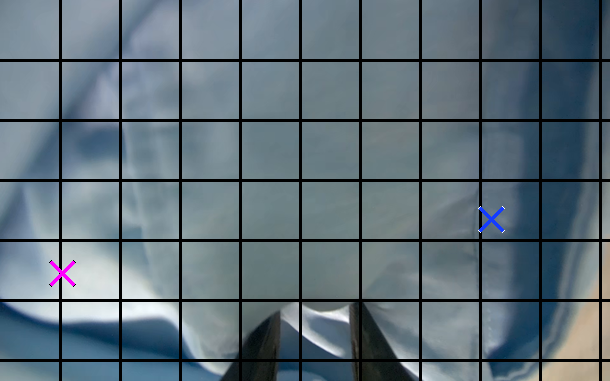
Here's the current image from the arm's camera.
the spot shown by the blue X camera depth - 8.6 centimetres
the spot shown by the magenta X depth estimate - 8.3 centimetres
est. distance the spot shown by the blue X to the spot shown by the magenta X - 17.0 centimetres
